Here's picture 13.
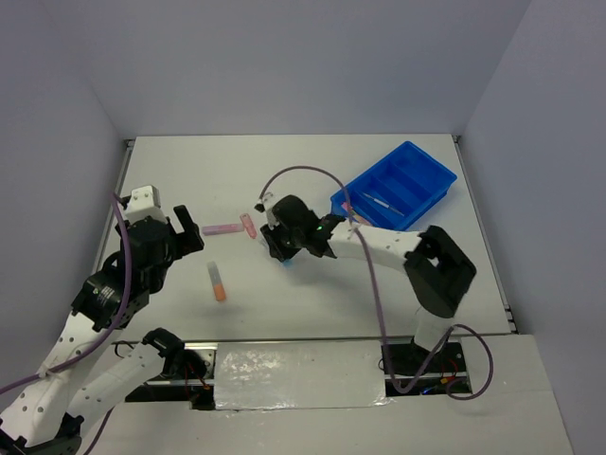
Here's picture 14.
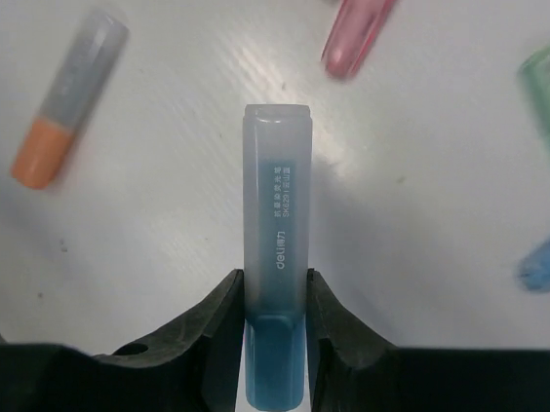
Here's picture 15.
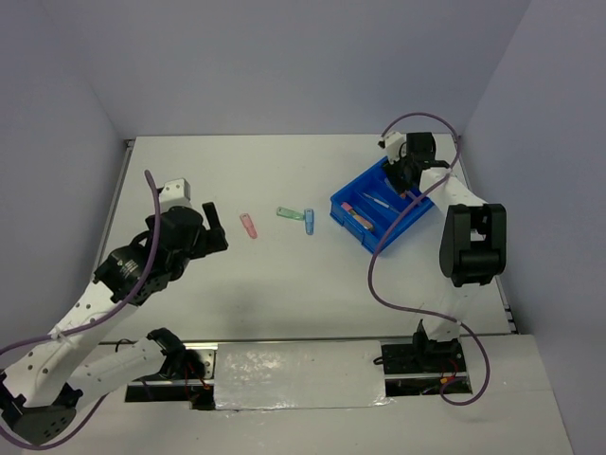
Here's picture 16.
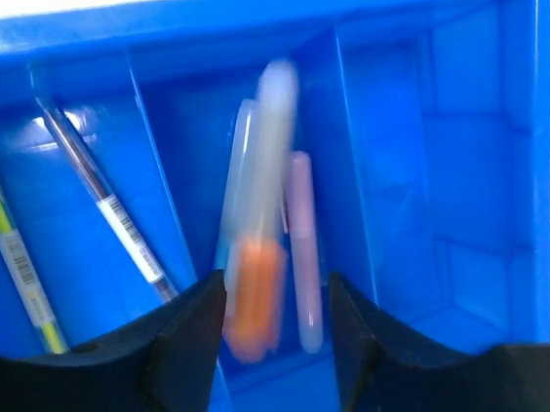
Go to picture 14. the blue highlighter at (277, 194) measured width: 2 cm.
